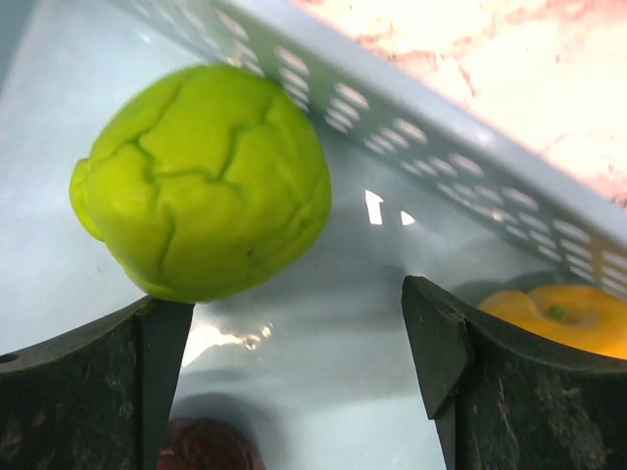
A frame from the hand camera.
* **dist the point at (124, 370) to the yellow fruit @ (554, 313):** 14 cm
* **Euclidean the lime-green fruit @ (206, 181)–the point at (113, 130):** 3 cm
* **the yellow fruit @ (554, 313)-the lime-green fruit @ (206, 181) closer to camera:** the lime-green fruit
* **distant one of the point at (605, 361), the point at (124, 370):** the point at (124, 370)
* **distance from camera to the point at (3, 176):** 16 cm
